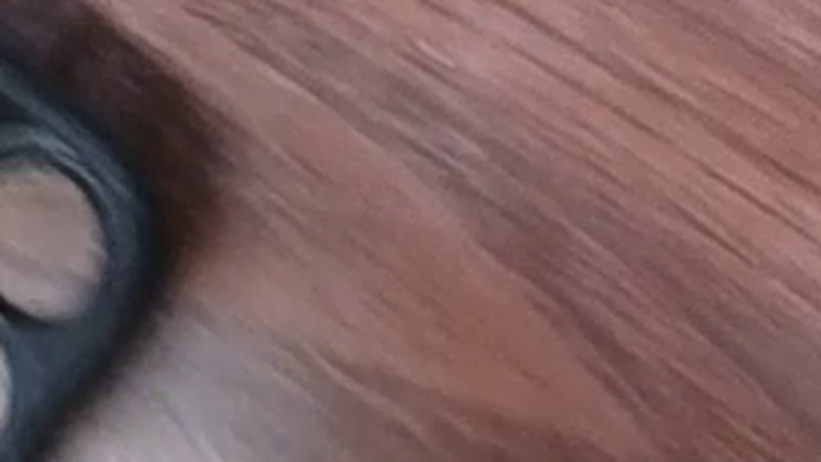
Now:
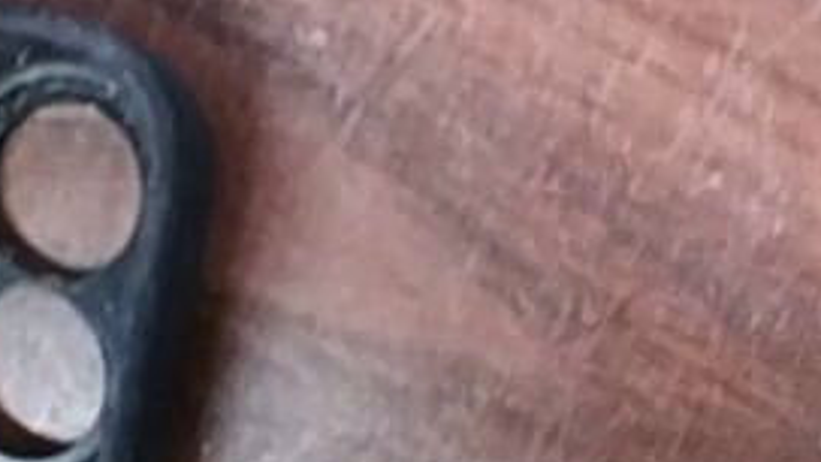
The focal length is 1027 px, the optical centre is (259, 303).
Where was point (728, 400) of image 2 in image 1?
out of view
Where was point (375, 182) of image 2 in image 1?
[507, 277]
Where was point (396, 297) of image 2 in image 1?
[517, 378]
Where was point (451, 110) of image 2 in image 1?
[578, 219]
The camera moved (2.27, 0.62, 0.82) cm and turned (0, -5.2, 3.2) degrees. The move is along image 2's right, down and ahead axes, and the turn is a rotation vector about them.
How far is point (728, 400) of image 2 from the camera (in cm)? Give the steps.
Match in image 1: out of view, so can't triangulate
Depth by eye ≈ 8.1 cm
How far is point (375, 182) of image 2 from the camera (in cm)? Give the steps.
Match in image 1: (507, 277)
Lens distortion: small
Without the rotation = (507, 277) rotated by (0, 5.2, -3.2) degrees = (606, 259)
Parallax in x = 606 - 375 = 231 px
Pixels from centre = 606 - 259 = 347 px
Depth = (focal length · move right - pixels from centre · move ahead) / parallax = (1027 · 2.27 - 347 · 0.82) / 231 = (2331.29 - 284.54) / 231 = 2046.75 / 231 = 8.9 cm
